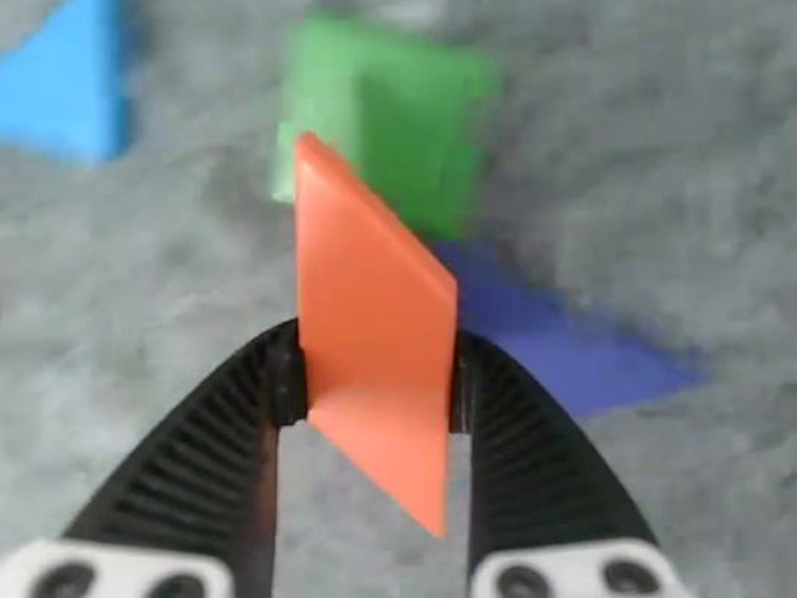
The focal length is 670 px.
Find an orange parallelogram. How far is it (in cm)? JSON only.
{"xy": [370, 329], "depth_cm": 11.5}
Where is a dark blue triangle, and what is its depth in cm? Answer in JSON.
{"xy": [571, 350], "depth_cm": 14.0}
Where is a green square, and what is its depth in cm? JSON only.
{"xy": [400, 122], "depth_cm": 12.1}
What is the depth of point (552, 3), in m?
0.121
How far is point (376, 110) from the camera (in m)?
0.120
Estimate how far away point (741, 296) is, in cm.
13.5
